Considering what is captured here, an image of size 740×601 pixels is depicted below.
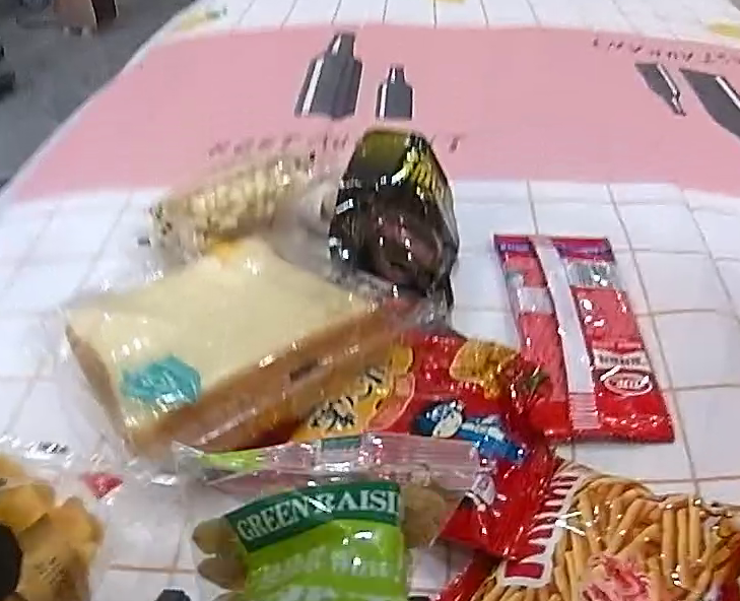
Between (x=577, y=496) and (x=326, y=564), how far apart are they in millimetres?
127

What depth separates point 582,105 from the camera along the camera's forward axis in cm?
51.9

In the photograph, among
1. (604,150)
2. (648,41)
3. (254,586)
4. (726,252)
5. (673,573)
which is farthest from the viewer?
(648,41)

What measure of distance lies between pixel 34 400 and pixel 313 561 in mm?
243

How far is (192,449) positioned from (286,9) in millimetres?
592

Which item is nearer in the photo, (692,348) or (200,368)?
(200,368)

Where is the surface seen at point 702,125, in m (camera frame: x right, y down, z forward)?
(0.239, -0.133, 0.500)

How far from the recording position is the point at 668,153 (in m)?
0.464

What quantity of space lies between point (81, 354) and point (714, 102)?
486 mm

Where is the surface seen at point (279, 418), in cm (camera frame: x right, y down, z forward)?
(-3.2, 4.2, 26.5)

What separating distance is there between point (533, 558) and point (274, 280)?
0.518 ft

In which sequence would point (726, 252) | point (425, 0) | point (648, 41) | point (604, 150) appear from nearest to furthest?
point (726, 252)
point (604, 150)
point (648, 41)
point (425, 0)

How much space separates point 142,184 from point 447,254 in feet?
0.700

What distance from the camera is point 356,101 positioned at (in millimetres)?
532

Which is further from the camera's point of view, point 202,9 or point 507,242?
point 202,9

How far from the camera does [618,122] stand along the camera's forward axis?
1.634 feet

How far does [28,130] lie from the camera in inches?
60.23

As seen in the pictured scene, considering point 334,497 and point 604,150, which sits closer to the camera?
point 334,497

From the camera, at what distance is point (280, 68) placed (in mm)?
592

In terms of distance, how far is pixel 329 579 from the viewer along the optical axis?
0.116 m

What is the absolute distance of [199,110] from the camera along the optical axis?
543 millimetres

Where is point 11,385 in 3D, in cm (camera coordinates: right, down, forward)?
(-16.7, 3.6, 32.5)

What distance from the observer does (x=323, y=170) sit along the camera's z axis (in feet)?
1.280
